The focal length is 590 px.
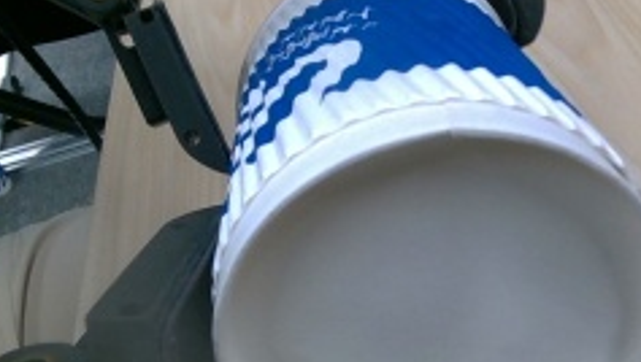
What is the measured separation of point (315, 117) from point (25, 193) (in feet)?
5.157

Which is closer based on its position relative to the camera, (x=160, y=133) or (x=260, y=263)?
(x=260, y=263)

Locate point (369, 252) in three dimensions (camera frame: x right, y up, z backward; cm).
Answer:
(0.6, -0.9, -6.9)

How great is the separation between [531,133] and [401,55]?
2.1cm

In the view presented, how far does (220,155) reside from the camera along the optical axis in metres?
0.129

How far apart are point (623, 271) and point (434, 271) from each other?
0.079ft

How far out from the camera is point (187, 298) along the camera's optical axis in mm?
74

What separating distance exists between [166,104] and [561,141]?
0.294ft

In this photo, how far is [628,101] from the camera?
24.9cm

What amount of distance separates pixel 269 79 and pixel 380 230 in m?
0.032

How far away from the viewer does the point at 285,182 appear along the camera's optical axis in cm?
6.5

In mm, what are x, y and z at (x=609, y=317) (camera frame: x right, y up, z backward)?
(38, -18, -74)

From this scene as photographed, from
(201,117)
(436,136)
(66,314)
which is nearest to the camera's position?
(436,136)

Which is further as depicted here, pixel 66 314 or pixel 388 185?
pixel 66 314

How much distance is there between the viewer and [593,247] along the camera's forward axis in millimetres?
70

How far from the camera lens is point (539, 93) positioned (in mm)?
69

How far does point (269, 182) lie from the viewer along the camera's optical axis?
0.067m

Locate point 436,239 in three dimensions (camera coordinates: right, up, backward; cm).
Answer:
(1.4, -0.7, -6.9)

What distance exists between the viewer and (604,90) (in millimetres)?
258

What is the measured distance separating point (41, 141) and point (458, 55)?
1.663 meters

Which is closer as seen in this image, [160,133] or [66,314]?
[160,133]

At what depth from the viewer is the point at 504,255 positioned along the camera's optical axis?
0.230ft

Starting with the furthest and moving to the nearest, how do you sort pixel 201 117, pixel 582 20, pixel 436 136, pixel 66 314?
pixel 66 314 > pixel 582 20 > pixel 201 117 > pixel 436 136
